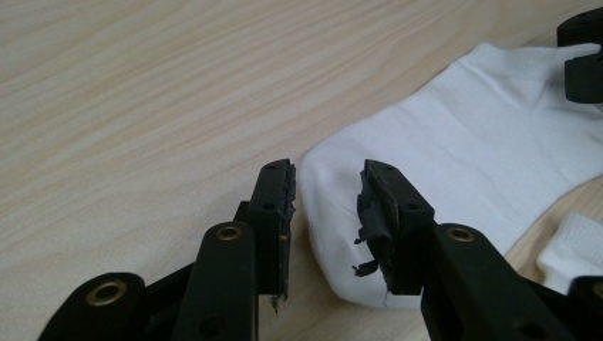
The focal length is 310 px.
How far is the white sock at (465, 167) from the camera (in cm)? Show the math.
True span ≈ 8.6 cm
Edges: (418, 91), (512, 243)
Span in pixels = √((512 - 418)² + (243 - 91)²) = 179 px
Distance = focal length × true span / span in pixels = 310 × 8.6 / 179 = 14.9 cm
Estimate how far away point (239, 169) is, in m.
0.134
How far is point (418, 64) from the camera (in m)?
0.176
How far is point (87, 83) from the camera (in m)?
0.145
